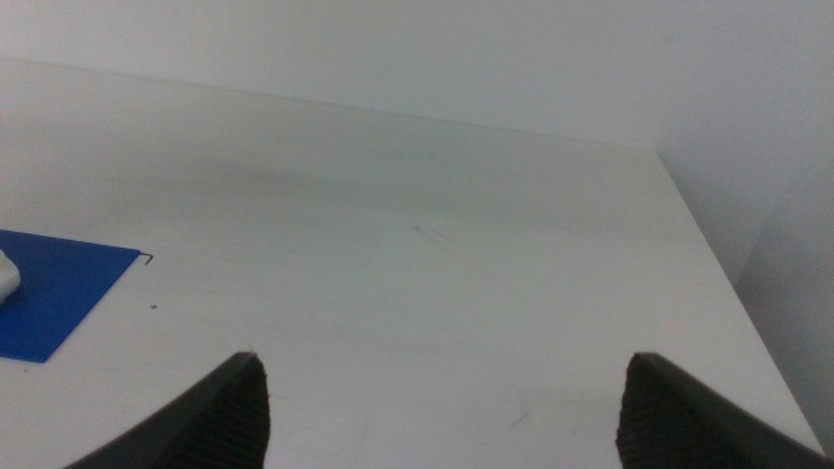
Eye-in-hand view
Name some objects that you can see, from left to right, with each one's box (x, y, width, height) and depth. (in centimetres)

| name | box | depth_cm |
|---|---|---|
| blue mat | [0, 231, 139, 132] | 34.7 |
| white object | [0, 60, 820, 409] | 37.2 |

